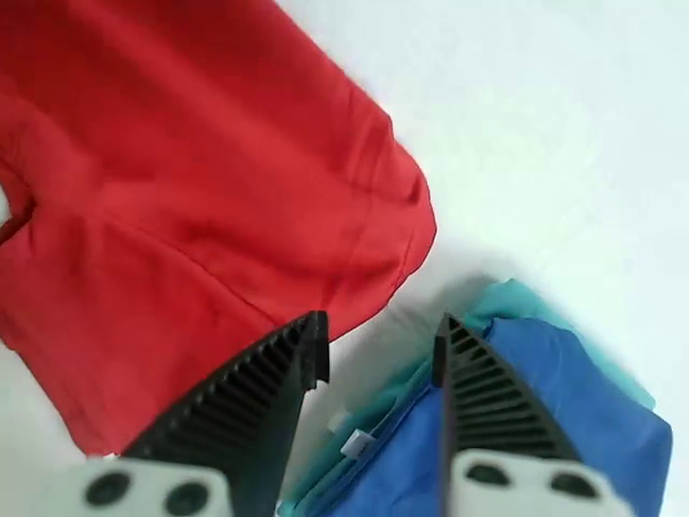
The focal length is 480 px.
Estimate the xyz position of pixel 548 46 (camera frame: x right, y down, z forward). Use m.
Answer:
(0.098, -0.107, 0.245)

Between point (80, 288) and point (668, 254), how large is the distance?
308 mm

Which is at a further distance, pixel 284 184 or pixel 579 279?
pixel 579 279

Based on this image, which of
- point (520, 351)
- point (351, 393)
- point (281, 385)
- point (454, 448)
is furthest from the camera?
point (351, 393)

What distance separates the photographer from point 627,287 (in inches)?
10.84

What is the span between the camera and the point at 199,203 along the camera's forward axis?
219mm

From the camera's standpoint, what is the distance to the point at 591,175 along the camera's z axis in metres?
0.261

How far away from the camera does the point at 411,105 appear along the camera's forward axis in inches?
9.29

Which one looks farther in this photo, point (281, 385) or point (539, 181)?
point (539, 181)

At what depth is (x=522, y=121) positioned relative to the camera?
9.77 inches

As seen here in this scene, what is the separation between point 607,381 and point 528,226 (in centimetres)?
8.4

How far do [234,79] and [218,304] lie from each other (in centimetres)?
10.2

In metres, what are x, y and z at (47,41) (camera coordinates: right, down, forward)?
(-0.128, -0.091, 0.203)

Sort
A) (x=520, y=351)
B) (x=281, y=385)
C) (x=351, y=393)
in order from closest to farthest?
(x=281, y=385) → (x=520, y=351) → (x=351, y=393)

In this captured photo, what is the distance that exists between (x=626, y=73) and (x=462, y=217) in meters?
0.116

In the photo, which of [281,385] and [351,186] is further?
[351,186]

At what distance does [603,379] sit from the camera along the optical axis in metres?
0.227

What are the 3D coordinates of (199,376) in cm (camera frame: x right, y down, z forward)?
(-7.4, 5.6, 23.3)

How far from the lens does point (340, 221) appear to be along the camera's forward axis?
0.229 m

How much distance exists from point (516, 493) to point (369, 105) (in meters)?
0.193

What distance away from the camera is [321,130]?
0.226 metres

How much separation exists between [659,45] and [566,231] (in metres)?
0.110

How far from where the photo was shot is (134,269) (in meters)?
0.218
